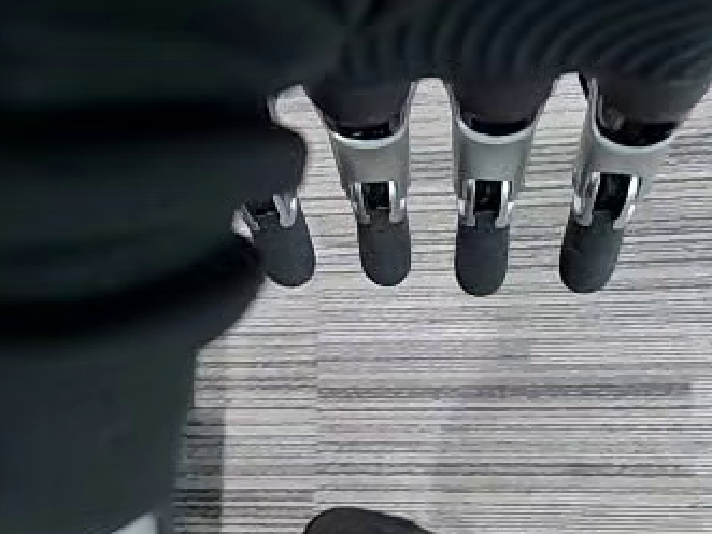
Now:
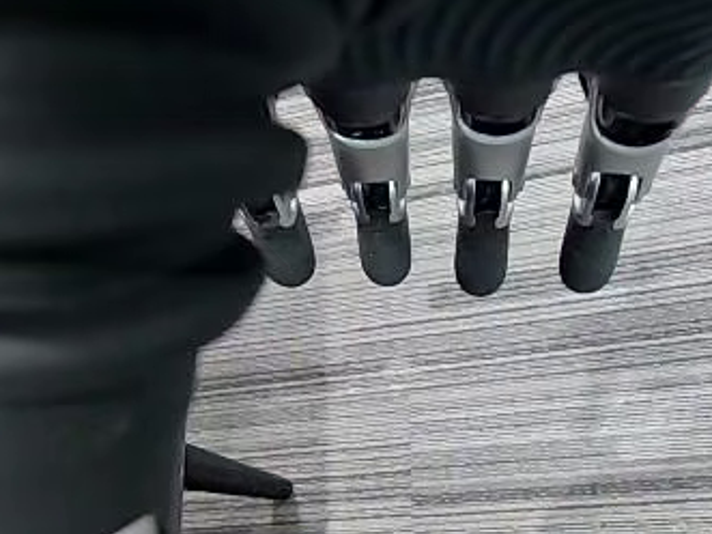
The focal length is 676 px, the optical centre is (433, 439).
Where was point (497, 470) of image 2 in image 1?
[408, 365]
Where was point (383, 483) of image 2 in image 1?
[288, 373]
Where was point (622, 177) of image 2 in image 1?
on the gripper
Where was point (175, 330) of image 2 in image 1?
on the gripper
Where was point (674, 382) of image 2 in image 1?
hidden
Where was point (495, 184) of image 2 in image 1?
on the gripper
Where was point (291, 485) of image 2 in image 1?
hidden
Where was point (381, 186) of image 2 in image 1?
on the gripper
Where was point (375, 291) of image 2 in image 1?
hidden
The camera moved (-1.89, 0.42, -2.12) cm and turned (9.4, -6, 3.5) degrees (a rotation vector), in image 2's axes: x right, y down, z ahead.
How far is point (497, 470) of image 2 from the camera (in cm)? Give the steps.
Match in image 1: (408, 365)
Lens distortion: small
Corrected for the turn = (408, 365) rotated by (-9.4, 6, -3.5) degrees = (478, 476)
Parallax in x = 478 - 497 = -19 px
Pixels from centre = 478 - 433 = 45 px
Depth = (focal length * move right - pixels from centre * move ahead) / parallax = (676 * (-1.89) - 45 * (-2.12)) / (-19) = (-1277.64 - (-95.4)) / (-19) = -1182.24 / (-19) = 62.2 cm
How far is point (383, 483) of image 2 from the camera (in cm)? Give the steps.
Match in image 1: (288, 373)
Lens distortion: small
Corrected for the turn = (288, 373) rotated by (-9.4, 6, -3.5) degrees = (361, 491)
Parallax in x = 361 - 383 = -22 px
Pixels from centre = 361 - 433 = -72 px
Depth = (focal length * move right - pixels from centre * move ahead) / parallax = (676 * (-1.89) - (-72) * (-2.12)) / (-22) = (-1277.64 - 152.64) / (-22) = -1430.28 / (-22) = 65.0 cm
